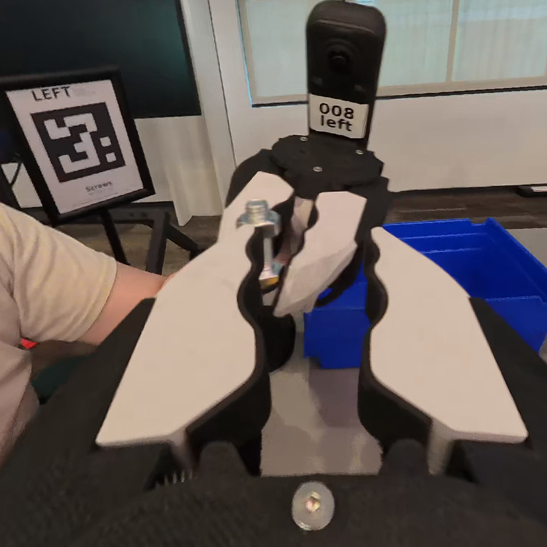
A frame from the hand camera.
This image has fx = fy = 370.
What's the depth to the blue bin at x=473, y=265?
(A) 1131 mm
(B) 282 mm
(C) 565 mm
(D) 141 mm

C

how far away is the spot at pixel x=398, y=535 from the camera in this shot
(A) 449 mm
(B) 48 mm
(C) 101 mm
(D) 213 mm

B

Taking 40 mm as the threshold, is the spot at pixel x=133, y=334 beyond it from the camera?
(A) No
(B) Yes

B

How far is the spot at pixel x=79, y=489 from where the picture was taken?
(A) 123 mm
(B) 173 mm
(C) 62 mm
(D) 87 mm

C

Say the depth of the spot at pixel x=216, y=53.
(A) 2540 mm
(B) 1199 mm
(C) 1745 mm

A

